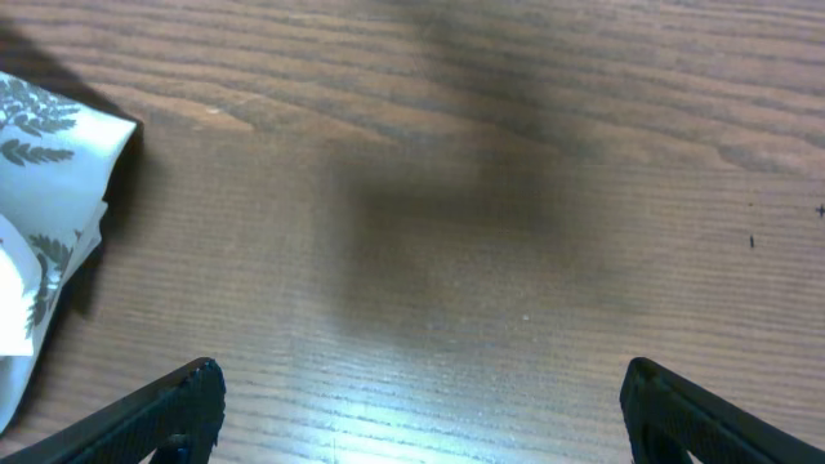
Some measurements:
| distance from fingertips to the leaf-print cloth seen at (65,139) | 8 inches |
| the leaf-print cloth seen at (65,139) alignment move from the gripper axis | left 6 inches / up 1 inch |
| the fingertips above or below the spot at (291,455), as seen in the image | above |
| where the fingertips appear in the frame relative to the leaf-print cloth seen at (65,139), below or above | below |
